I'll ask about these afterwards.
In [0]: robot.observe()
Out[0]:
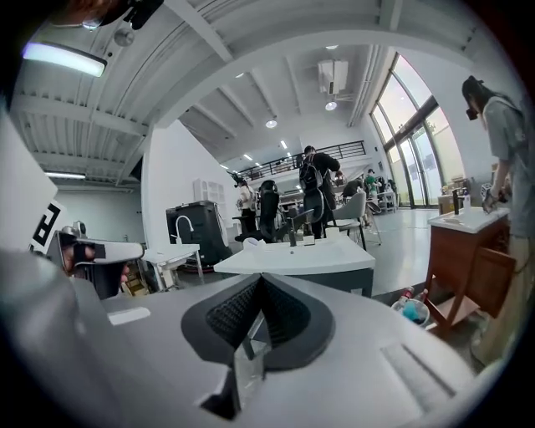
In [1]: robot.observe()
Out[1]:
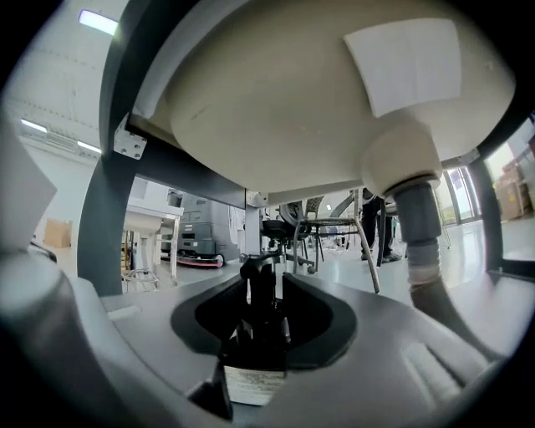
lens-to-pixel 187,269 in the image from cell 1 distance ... 0.98 m
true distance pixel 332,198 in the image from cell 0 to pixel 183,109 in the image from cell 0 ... 2.43 m
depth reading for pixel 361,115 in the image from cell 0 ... 4.00 m
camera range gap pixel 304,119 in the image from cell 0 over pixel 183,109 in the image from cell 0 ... 4.33 m
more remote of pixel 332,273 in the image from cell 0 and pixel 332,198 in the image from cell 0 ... pixel 332,198 in the image from cell 0
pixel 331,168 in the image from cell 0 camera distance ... 1.54 m
